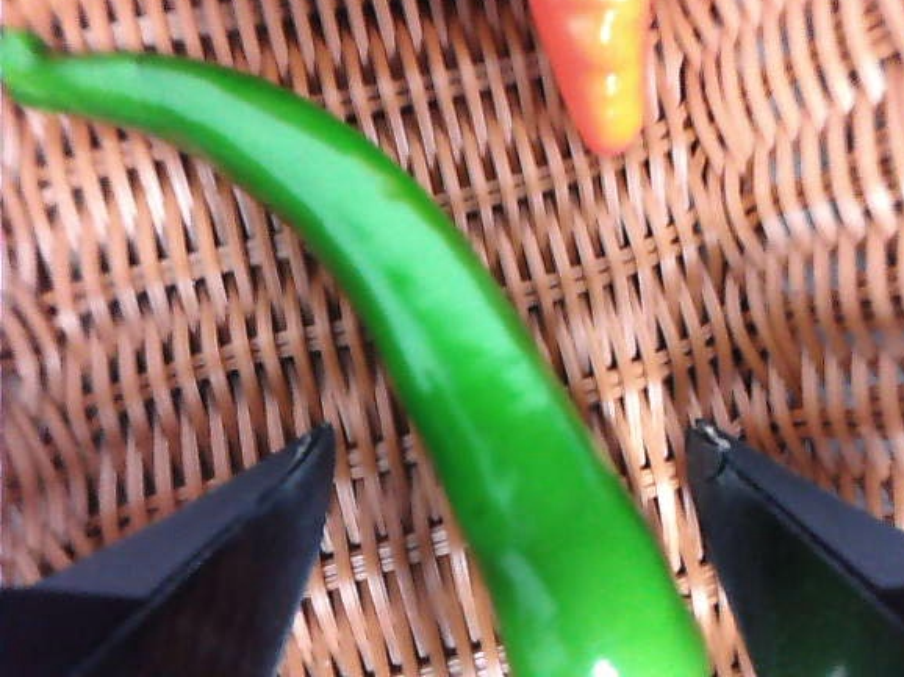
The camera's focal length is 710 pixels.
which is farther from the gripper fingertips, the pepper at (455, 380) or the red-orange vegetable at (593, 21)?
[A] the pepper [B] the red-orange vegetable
[B] the red-orange vegetable
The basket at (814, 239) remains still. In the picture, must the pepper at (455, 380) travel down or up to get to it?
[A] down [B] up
[B] up
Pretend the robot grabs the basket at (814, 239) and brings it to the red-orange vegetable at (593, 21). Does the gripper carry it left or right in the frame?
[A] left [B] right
[A] left
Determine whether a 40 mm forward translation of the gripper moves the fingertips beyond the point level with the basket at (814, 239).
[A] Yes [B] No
[A] Yes
